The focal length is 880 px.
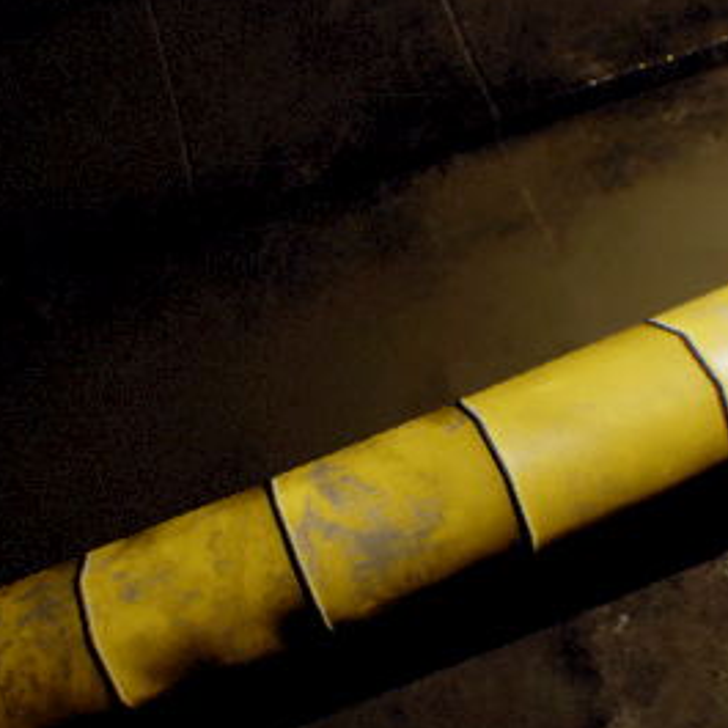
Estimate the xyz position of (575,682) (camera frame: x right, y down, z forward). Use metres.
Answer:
(0.51, 0.78, 2.08)

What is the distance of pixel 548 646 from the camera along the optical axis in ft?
7.12

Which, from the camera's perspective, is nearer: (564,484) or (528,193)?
(564,484)

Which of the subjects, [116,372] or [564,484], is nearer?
[564,484]

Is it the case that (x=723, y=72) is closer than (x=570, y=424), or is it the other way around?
(x=570, y=424)

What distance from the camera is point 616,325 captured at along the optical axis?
9.96 feet

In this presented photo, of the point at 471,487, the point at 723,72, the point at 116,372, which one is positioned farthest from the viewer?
the point at 723,72

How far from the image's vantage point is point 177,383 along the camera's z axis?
10.7ft

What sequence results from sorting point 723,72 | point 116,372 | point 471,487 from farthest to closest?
point 723,72, point 116,372, point 471,487

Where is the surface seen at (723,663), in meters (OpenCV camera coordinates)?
(0.83, 0.71, 2.04)

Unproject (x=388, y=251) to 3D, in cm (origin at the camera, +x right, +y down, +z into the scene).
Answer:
(8, -40, 350)

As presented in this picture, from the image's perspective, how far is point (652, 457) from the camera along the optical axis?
1.93 meters

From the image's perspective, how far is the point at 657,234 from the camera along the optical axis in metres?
3.27

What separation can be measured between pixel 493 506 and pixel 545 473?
0.43ft

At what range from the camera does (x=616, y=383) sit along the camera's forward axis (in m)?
1.97

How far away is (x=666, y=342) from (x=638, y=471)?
29cm

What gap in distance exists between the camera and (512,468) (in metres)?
1.90

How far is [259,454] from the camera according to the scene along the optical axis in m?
2.97

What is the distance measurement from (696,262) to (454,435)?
157 centimetres

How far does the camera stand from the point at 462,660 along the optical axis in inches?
86.2

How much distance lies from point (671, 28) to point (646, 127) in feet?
1.44

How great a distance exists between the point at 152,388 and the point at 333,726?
5.24 feet

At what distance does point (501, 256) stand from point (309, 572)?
182cm
